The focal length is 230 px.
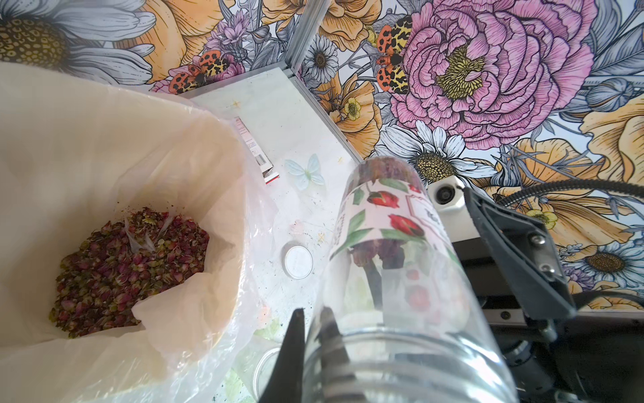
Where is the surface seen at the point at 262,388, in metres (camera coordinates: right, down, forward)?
(-0.089, 0.305, 0.381)

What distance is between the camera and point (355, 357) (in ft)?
0.199

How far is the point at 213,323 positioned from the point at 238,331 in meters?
0.019

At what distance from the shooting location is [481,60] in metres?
0.463

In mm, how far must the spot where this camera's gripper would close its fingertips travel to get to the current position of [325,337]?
28

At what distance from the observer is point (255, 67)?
652 mm

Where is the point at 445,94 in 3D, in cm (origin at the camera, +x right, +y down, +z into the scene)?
(30.7, -22.2, 53.2)

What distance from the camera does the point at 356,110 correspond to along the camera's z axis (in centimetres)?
70.2

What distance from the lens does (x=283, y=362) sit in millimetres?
67

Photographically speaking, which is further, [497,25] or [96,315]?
[497,25]

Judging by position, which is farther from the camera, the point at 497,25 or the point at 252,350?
the point at 497,25

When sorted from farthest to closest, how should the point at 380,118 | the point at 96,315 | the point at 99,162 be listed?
the point at 380,118 → the point at 96,315 → the point at 99,162

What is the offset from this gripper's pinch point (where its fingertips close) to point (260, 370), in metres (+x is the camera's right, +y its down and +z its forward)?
(-0.094, 0.232, 0.293)

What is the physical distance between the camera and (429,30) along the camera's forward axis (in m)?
0.491

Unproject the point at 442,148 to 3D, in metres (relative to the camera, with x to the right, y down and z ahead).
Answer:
(0.338, -0.116, 0.598)

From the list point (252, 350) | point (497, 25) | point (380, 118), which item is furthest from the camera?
point (380, 118)

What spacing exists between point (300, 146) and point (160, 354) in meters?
0.513

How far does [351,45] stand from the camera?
2.001 feet

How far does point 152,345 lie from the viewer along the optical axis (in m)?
0.148

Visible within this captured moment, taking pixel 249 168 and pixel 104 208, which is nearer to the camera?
pixel 249 168

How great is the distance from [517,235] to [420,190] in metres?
0.097

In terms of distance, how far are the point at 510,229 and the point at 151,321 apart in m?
0.269

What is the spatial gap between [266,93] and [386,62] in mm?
323

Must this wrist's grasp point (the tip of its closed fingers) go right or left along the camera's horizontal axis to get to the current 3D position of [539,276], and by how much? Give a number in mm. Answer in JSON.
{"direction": "right", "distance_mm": 134}

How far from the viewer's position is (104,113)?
0.203 meters

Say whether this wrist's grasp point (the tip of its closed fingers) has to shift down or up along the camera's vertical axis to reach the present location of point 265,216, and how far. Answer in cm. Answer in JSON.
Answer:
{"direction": "up", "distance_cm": 3.0}

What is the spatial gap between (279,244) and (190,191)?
0.218 m
